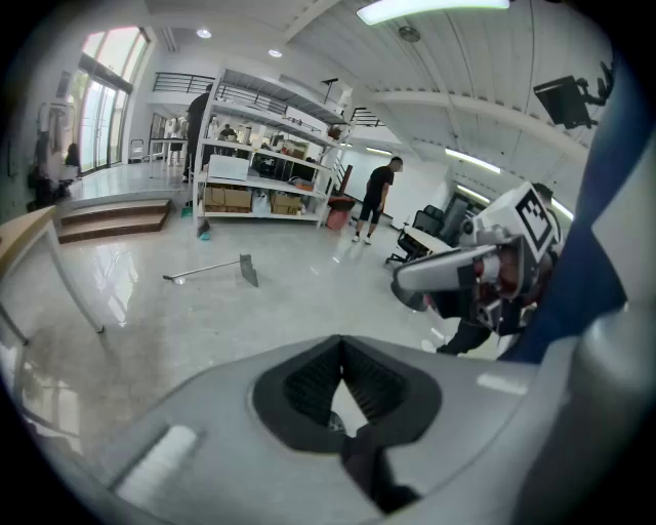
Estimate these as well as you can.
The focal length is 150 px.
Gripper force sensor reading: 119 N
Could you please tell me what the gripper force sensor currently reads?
The gripper force sensor reads 119 N.
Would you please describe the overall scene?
This is a wide fisheye view of a bright indoor workspace with a glossy pale floor, white shelving holding boxes, and tall glass doors at the left. A person in dark clothes stands near the shelves, and a long-handled cleaning tool lies on the floor. The dark jaws of a gripper are in the foreground, with another robotic device at the right.
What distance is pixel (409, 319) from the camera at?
~149 cm
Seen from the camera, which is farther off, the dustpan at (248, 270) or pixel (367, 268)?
Pixel (367, 268)
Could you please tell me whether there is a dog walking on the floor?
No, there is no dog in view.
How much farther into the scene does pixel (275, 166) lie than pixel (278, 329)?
~266 cm
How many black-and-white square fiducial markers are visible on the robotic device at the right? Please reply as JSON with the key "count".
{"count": 1}
